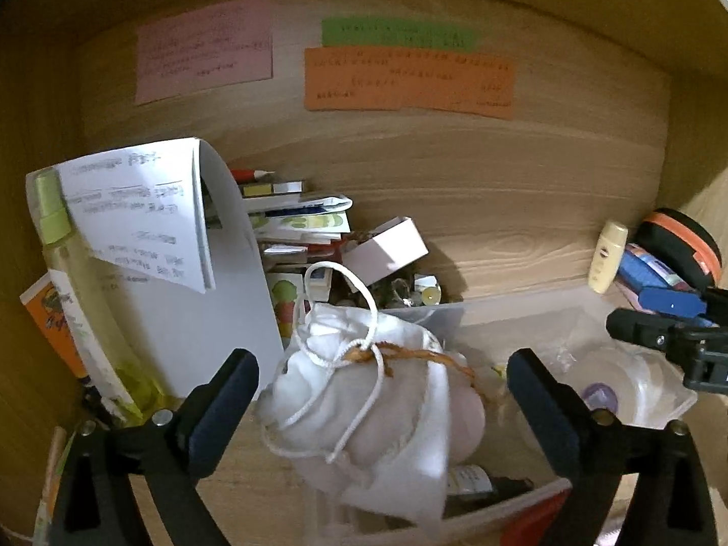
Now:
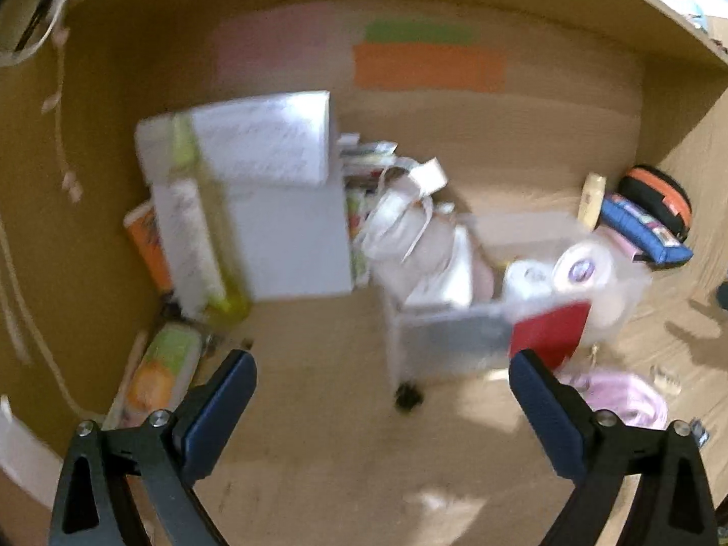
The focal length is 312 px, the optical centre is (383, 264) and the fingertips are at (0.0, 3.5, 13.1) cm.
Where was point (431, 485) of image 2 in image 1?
out of view
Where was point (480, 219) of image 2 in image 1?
[469, 307]
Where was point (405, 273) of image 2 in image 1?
[335, 471]
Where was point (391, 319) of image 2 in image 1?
[312, 542]
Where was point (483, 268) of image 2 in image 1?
[471, 397]
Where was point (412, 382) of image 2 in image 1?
out of view
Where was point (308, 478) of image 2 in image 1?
out of view
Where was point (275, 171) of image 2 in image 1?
[149, 261]
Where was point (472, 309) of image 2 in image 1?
[445, 523]
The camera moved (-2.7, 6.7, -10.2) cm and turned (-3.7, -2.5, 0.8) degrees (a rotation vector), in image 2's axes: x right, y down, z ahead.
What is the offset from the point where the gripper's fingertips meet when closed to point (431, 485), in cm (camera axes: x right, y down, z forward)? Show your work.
In image 1: out of view, so can't triangulate
Estimated depth ≈ 16.6 cm
Right of the camera ≈ 3.2 cm
Down from the camera ≈ 14.6 cm
From the fingertips = (right, down, depth) - fingertips = (3.2, 14.6, 16.6) - (0.0, 3.5, 13.1) = (3.2, 11.1, 3.5) cm
Would the fingertips close on that exact spot? no
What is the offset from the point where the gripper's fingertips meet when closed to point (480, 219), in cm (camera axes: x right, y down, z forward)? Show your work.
In image 1: (469, 307)
Lens distortion: small
With the camera's turn undone = (469, 307) rotated by (3.7, 2.5, -0.8) degrees = (484, 286)
Shift in y = 286 - 219 = 67 px
Pixels from centre = 286 - 264 = 22 px
Depth = (focal length × move down - pixels from centre × move ahead) / shift = (312 × 6.7 - 22 × (-10.2)) / 67 = (2090.4 - (-224.4)) / 67 = 2314.8 / 67 = 34.5 cm
Right of the camera ≈ 11.2 cm
Down from the camera ≈ -5.2 cm
From the fingertips = (right, down, depth) - fingertips = (11.2, -5.2, 34.5) - (0.0, 3.5, 13.1) = (11.2, -8.7, 21.4) cm
Would the fingertips close on that exact spot? no
